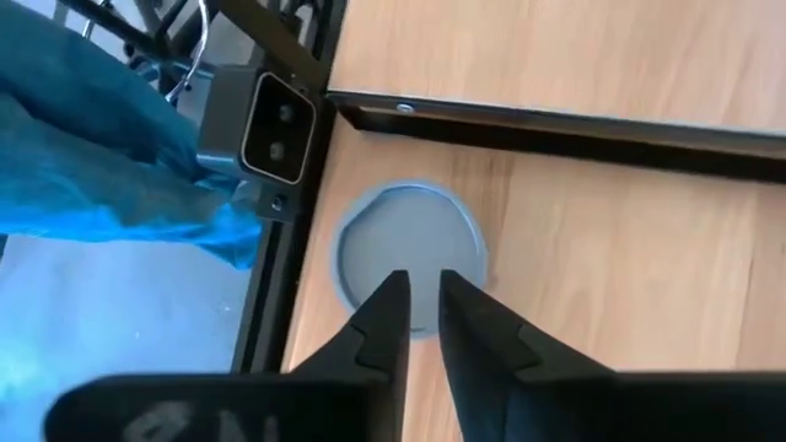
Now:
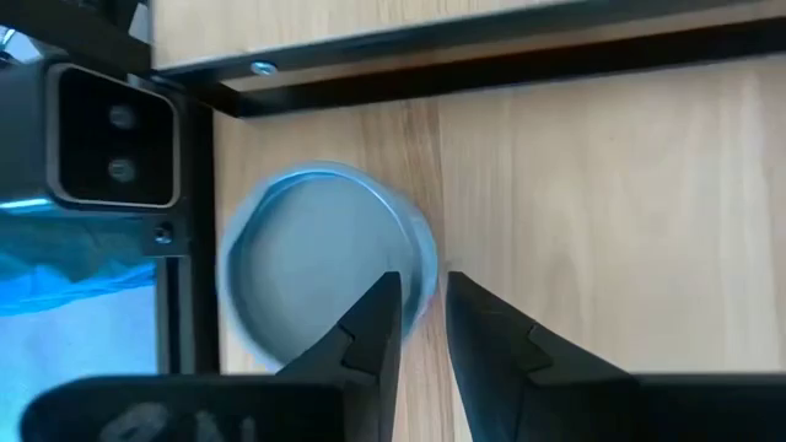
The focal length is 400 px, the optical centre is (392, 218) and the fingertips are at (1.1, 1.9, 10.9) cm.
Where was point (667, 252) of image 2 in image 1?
[662, 310]
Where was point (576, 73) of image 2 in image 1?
[626, 162]
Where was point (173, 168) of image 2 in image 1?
[304, 157]
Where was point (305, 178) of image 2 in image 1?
[411, 189]
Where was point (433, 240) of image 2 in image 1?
[487, 257]
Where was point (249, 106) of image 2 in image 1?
[368, 122]
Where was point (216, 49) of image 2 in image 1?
[377, 88]
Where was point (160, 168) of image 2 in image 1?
[296, 155]
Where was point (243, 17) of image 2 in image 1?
[402, 71]
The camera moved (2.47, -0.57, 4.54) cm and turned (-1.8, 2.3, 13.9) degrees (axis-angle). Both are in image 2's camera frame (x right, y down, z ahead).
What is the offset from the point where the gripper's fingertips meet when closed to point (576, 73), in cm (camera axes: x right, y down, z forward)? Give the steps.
Same point in image 1: (626, 162)
Lens distortion: small
Without the rotation = (626, 162) rotated by (1.8, -2.3, -13.9) degrees = (585, 99)
Parallax in y = 99 − 73 = 26 px
Pixels from centre = 99 − 218 = -119 px
Depth = (focal length × move down − pixels from centre × move ahead) ÷ parallax = (400 × (-0.57) − (-119) × 4.54) ÷ 26 = (-228 − (-540.26)) ÷ 26 = 312.26 ÷ 26 = 12.0 cm
Right of the camera = (x − centre x) × depth ÷ focal length = (576 − 392) × 12.0 ÷ 400 = 5.5 cm
Down from the camera = (y − centre y) × depth ÷ focal length = (73 − 218) × 12.0 ÷ 400 = -4.3 cm
Offset = (right, down, depth) − fingertips = (5.5, -4.3, 12.0) − (1.1, 1.9, 10.9) = (4.4, -6.2, 1.1) cm
Between the fingers? no
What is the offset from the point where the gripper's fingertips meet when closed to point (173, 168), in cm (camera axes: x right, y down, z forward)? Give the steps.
Same point in image 1: (304, 157)
Lens distortion: small
Without the rotation = (304, 157) rotated by (1.8, -2.3, -13.9) degrees = (273, 169)
Parallax in x = 273 − 173 = 100 px
Pixels from centre = 273 − 392 = -119 px
Depth = (focal length × move right − pixels from centre × move ahead) ÷ parallax = (400 × 2.47 − (-119) × 4.54) ÷ 100 = (988 − (-540.26)) ÷ 100 = 1528.26 ÷ 100 = 15.3 cm
Right of the camera = (x − centre x) × depth ÷ focal length = (173 − 392) × 15.3 ÷ 400 = -8.4 cm
Down from the camera = (y − centre y) × depth ÷ focal length = (168 − 218) × 15.3 ÷ 400 = -1.9 cm
Offset = (right, down, depth) − fingertips = (-8.4, -1.9, 15.3) − (1.1, 1.9, 10.9) = (-9.5, -3.8, 4.4) cm
Between the fingers? no
